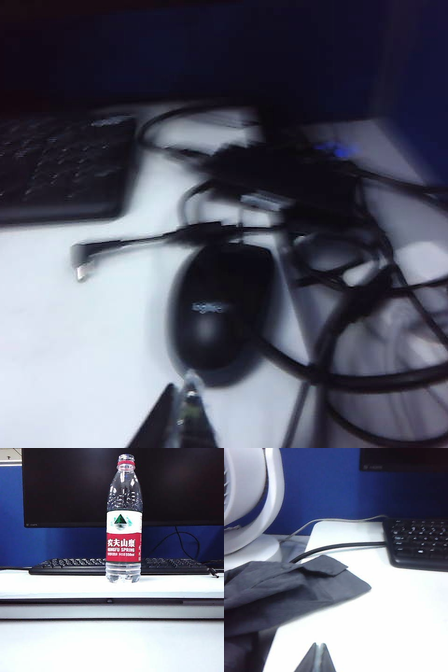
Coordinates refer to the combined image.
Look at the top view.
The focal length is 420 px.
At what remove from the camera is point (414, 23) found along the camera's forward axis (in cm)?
51.0

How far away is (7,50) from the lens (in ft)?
1.744

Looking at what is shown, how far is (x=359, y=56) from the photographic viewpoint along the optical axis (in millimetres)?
582

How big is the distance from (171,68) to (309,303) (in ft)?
1.223

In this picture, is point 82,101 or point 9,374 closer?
point 9,374

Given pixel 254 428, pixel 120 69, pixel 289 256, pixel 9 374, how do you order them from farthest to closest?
pixel 120 69 > pixel 289 256 > pixel 9 374 > pixel 254 428

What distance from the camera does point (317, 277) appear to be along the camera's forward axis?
0.348 m

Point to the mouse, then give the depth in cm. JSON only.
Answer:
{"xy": [218, 309], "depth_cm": 23.9}

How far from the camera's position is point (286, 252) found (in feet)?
1.196

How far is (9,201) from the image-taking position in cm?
36.1

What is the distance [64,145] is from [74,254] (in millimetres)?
146

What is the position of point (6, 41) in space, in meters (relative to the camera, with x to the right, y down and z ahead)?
(-0.271, -0.227, 0.526)

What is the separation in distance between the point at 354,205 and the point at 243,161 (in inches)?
4.17

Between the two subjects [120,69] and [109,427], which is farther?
[120,69]

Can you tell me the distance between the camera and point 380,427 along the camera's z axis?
230 millimetres

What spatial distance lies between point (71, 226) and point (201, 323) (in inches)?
7.18

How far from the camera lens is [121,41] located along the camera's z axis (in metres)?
0.541

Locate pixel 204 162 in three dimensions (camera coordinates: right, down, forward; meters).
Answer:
(-0.018, -0.056, 0.390)
